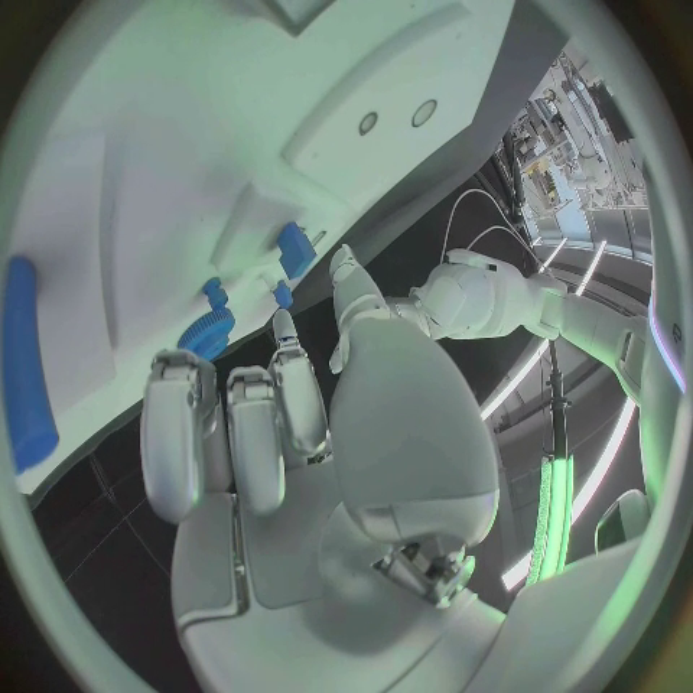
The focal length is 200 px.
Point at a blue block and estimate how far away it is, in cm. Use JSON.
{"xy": [296, 251], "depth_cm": 12.4}
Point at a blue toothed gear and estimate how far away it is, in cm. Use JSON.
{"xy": [208, 335], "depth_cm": 15.3}
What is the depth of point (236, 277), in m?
0.143
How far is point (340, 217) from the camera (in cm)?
17.5
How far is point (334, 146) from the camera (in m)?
0.085
